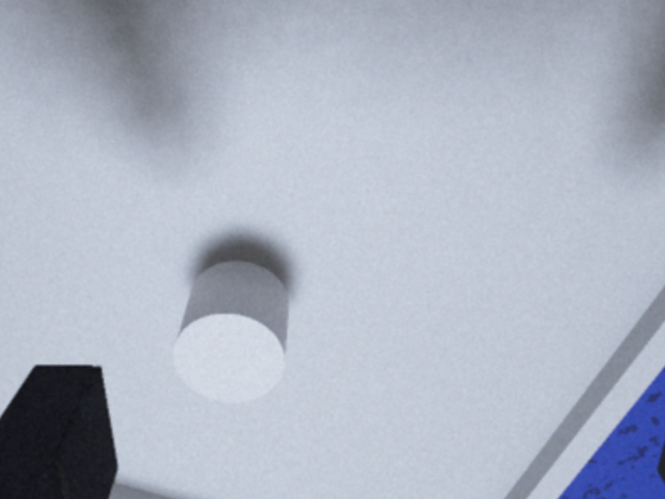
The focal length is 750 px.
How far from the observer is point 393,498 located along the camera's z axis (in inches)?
7.65

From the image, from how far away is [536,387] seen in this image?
0.578ft

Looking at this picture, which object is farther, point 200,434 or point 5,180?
point 200,434

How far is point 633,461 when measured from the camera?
0.192 metres

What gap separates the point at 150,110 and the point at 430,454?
0.107 metres

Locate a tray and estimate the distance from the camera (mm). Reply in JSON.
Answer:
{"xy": [343, 157], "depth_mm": 148}

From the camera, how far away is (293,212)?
6.04 inches

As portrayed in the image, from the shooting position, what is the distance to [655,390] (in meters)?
0.181

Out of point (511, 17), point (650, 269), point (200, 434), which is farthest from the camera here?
point (200, 434)

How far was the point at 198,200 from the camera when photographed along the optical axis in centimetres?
15.2

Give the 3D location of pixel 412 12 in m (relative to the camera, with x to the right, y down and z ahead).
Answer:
(0.014, -0.042, 0.134)

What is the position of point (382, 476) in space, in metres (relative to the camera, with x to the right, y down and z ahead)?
(0.013, 0.058, 0.190)

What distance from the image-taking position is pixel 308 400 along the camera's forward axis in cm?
17.8

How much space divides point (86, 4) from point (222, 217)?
0.047 m

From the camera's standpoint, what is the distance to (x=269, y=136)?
0.145 m

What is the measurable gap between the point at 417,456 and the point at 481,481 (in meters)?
0.019

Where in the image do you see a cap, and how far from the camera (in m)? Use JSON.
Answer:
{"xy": [234, 333], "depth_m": 0.144}
